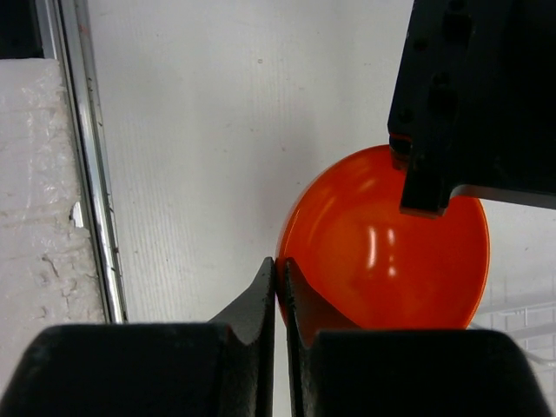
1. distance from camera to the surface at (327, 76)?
~337mm
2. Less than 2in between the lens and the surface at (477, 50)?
no
